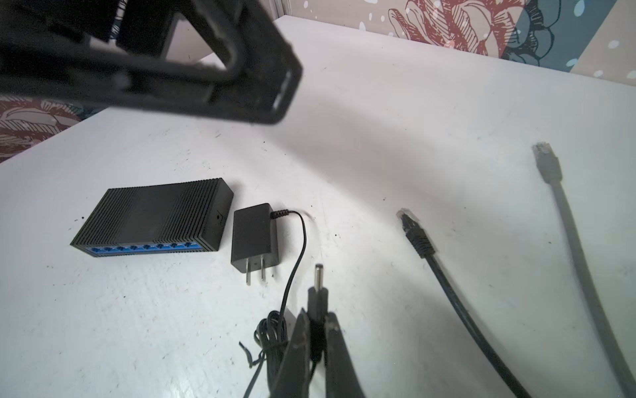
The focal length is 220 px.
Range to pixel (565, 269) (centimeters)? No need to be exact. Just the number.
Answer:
16
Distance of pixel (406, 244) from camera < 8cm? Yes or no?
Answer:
No
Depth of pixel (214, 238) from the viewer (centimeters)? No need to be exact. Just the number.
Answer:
21
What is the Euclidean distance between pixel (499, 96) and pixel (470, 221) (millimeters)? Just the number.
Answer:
190
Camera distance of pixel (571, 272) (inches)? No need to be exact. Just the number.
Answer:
6
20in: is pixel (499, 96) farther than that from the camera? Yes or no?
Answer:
No
